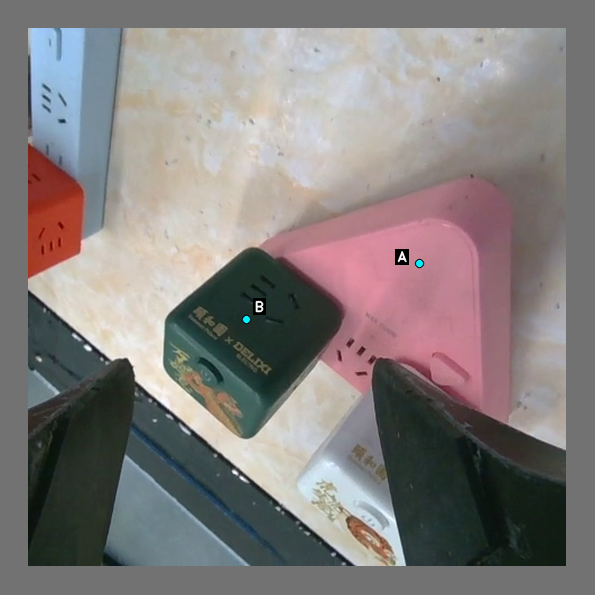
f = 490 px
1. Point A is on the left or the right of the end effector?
right
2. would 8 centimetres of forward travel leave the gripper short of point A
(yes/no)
no
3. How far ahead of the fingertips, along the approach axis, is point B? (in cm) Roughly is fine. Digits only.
4
